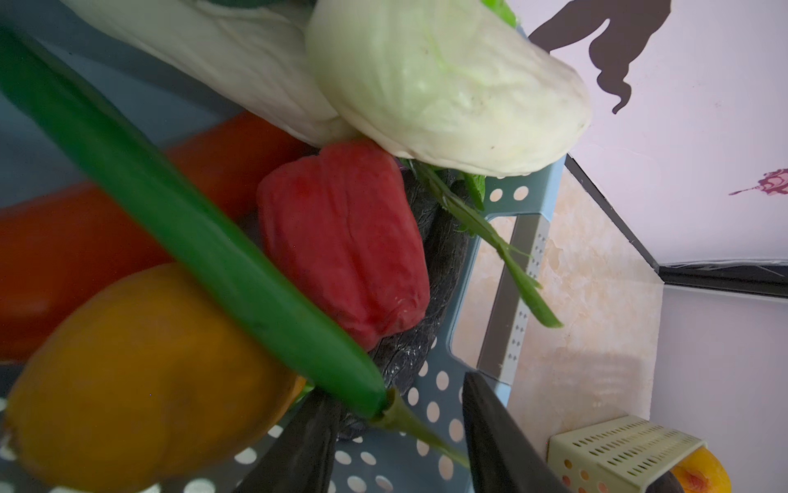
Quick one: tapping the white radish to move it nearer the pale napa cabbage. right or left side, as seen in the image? Left.
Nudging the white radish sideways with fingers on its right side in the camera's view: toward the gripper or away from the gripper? Away from the gripper.
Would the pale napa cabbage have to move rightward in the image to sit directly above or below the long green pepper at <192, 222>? No.
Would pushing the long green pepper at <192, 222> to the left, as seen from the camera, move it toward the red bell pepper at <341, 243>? No.
